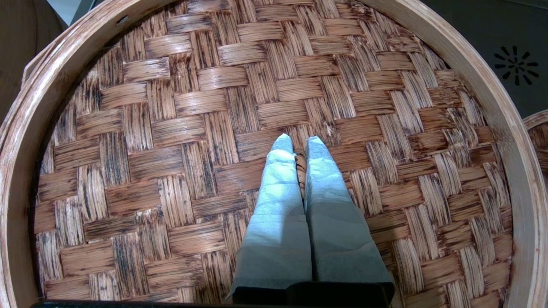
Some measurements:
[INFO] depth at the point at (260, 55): 14.7 centimetres.
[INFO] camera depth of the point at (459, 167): 14.4 centimetres.
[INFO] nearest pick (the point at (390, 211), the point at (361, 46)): The point at (390, 211).
